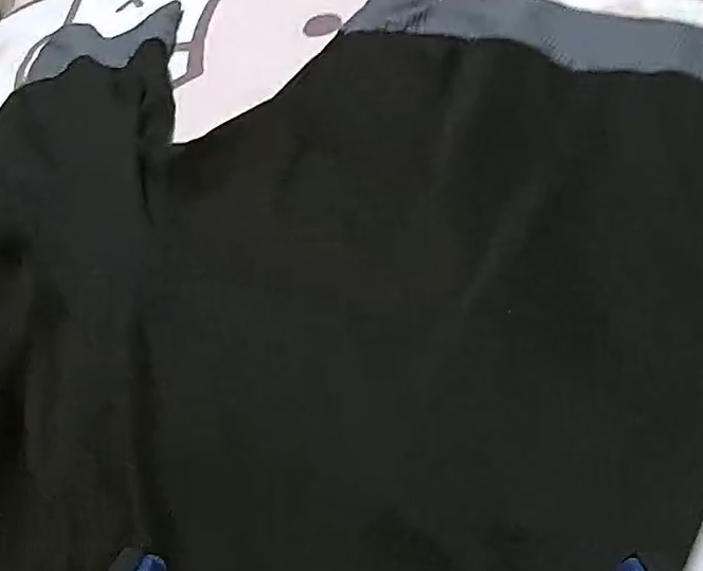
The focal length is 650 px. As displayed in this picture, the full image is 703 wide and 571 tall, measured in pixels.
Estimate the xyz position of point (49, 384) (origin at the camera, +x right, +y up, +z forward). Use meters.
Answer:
(-0.137, -0.040, 0.269)

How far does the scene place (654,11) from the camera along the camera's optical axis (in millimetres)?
313

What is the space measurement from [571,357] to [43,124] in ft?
1.218

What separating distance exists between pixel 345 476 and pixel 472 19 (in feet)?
0.846

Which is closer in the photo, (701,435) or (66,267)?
(701,435)

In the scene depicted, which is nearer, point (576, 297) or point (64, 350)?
point (576, 297)

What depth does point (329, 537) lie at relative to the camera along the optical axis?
199mm

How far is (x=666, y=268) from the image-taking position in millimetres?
219

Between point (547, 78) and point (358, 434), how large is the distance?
0.193m

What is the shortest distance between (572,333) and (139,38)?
374 millimetres

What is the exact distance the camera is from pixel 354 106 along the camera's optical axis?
315 mm

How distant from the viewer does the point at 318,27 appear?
371 mm

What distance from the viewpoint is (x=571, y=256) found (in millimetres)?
233

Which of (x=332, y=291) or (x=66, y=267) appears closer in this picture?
(x=332, y=291)

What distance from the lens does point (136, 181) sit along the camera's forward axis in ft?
1.082

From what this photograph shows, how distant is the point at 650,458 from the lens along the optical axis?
0.183 metres

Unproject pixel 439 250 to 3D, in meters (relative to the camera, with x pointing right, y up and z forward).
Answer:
(0.034, 0.014, 0.251)

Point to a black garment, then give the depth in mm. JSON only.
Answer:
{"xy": [389, 313], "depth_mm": 241}
